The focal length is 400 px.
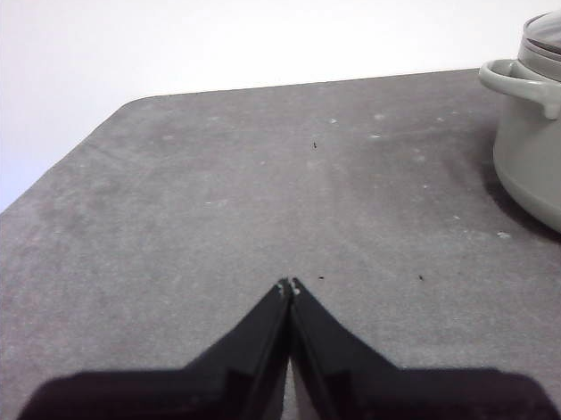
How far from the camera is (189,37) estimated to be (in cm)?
72.2

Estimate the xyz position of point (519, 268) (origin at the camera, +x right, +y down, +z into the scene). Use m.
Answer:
(0.174, 0.043, 0.294)

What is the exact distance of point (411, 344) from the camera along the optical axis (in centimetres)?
25.1

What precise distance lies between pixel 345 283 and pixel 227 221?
0.139m

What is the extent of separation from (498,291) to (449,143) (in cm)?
24.9

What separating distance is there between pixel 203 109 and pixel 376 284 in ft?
1.643

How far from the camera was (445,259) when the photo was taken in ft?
1.022

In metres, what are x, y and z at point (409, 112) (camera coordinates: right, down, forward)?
(0.185, -0.139, 0.576)

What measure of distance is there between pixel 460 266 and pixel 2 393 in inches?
12.70

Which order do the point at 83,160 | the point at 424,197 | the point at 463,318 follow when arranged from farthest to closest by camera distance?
1. the point at 83,160
2. the point at 424,197
3. the point at 463,318

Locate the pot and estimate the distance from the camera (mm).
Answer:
[532, 139], 303 mm

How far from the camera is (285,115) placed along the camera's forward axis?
62.5 centimetres

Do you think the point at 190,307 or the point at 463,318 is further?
the point at 190,307

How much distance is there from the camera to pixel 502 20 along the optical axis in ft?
2.283

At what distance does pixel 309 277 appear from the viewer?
0.312 m

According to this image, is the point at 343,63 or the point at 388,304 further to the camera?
the point at 343,63

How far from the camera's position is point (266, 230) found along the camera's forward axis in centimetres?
37.1

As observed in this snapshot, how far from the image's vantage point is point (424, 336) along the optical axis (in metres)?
0.255
